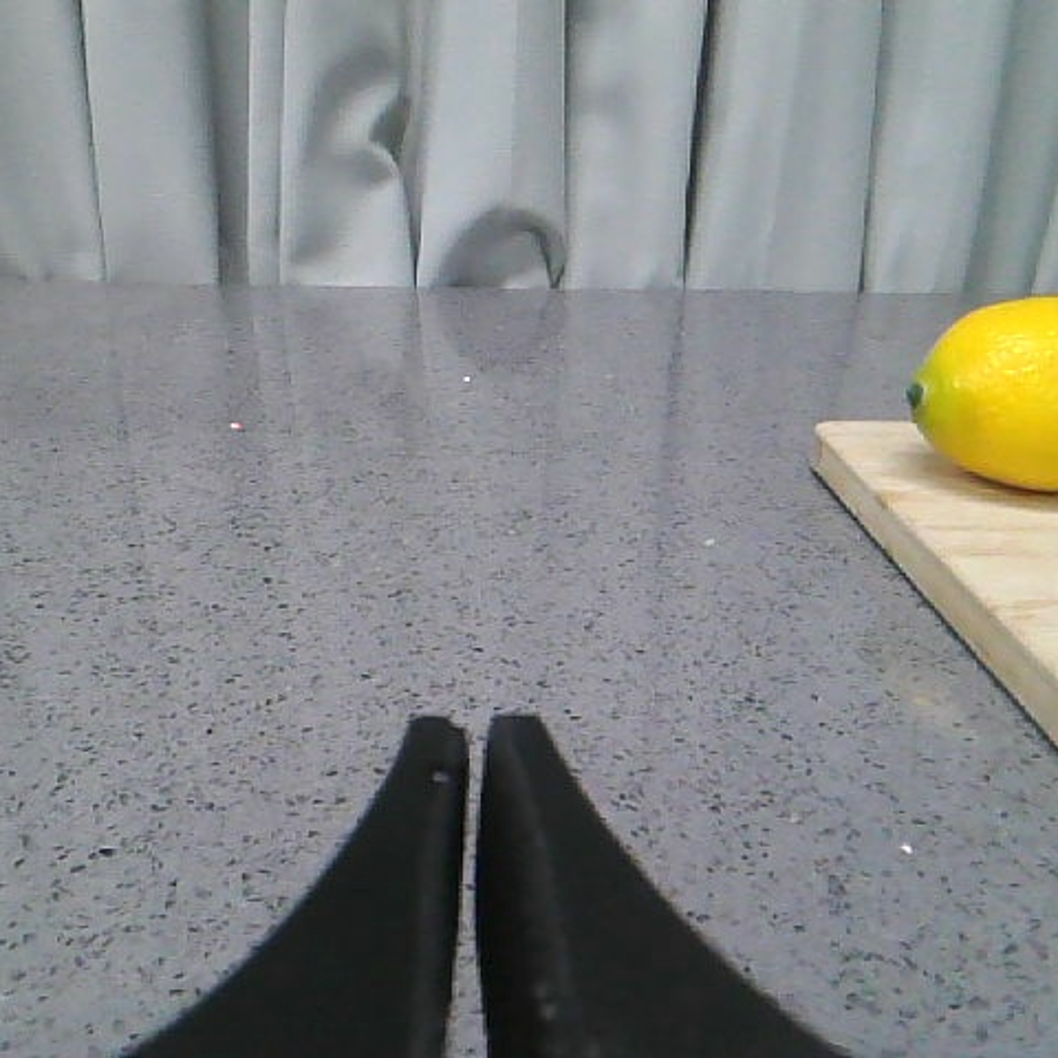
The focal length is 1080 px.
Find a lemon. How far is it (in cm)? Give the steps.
Pixel: (1054, 395)
Edges: (1044, 296), (1044, 490)
Apparent span = 490 − 296 = 194 px
Physical span ≈ 6.4 cm
Distance from the camera = focal length × physical span / apparent span = 1080 × 6.4 / 194 = 35.6 cm
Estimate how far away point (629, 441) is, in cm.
46.3
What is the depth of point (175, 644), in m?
0.306
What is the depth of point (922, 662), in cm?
30.6
